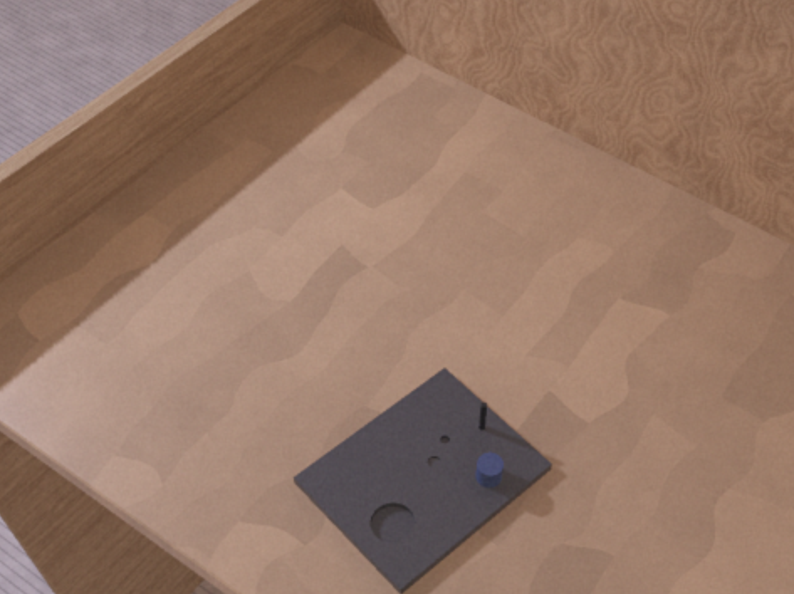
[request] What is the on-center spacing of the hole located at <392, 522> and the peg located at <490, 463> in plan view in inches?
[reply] 4.1 inches
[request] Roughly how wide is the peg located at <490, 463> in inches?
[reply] 1.0 inches
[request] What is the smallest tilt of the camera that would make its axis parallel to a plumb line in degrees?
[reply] 40°
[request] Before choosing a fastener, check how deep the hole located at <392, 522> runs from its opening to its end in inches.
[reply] 0.3 inches
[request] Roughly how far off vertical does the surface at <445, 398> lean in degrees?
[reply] 90°
